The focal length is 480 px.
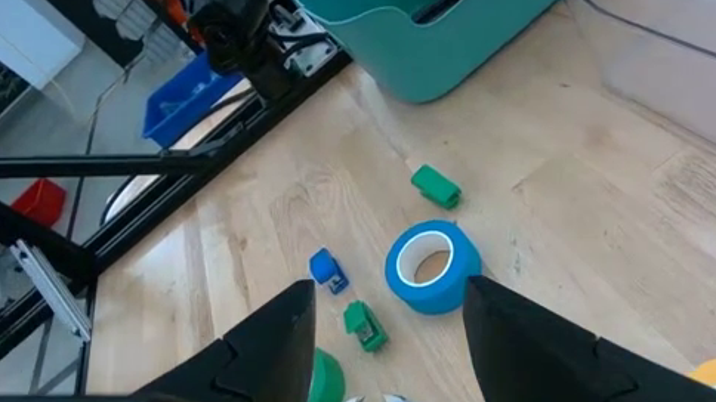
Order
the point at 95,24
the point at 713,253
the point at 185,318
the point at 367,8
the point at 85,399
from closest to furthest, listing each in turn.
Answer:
the point at 85,399, the point at 713,253, the point at 185,318, the point at 367,8, the point at 95,24

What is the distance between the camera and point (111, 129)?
3.403m

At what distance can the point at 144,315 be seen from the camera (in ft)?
1.717

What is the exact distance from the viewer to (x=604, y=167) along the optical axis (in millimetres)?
322

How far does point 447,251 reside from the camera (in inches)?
13.46

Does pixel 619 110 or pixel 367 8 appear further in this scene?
pixel 367 8

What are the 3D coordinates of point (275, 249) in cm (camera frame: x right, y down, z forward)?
(-8.0, 4.7, 46.3)

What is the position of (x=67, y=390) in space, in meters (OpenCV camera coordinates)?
(-0.329, 0.215, 0.522)

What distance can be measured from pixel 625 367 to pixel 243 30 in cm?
51.0

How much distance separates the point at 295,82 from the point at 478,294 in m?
0.531

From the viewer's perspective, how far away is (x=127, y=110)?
3435mm

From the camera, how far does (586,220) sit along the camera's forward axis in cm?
30.6

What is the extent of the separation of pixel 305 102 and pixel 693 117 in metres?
0.405

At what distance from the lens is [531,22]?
44.4 cm

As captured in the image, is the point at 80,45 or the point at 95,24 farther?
the point at 80,45

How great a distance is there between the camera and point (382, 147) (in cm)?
46.3

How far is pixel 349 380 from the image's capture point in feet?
1.091

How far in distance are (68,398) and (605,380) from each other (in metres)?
0.060

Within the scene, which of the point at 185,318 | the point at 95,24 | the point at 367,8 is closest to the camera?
the point at 185,318

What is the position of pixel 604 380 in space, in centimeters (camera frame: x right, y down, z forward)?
(3.2, 2.3, 6.2)

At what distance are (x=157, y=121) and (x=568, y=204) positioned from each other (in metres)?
2.309

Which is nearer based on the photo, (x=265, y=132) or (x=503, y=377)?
(x=503, y=377)

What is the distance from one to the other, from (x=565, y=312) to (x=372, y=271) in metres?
0.149
